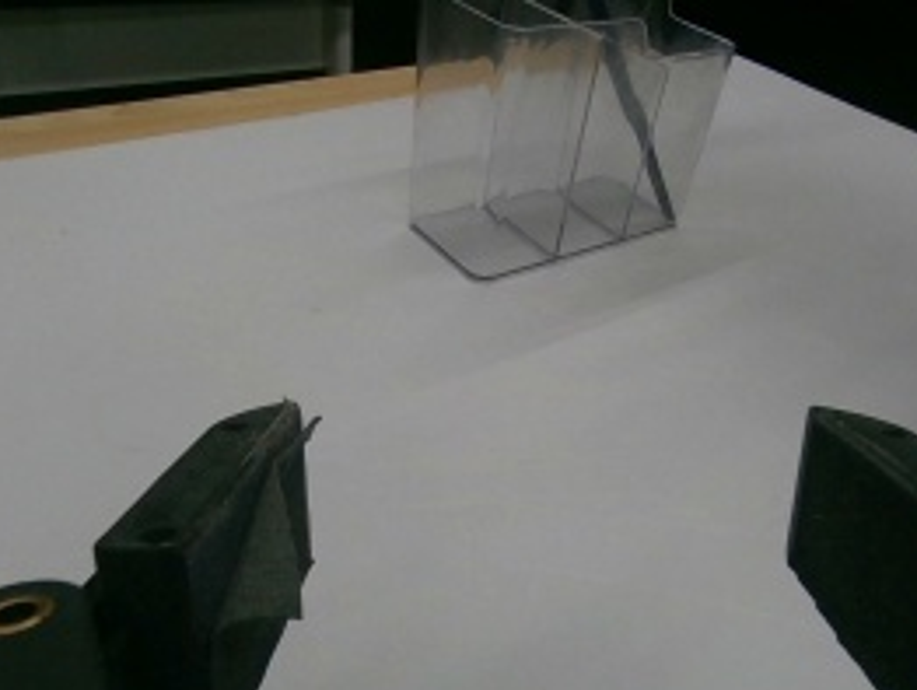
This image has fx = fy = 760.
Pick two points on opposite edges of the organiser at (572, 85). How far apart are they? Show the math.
Real size ≈ 13.2 cm
Opposite edges: (414, 140), (705, 140)
Apparent size = 705 − 414 = 291 px
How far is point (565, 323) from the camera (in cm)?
31.0
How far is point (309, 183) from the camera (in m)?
0.373
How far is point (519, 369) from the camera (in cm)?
28.4
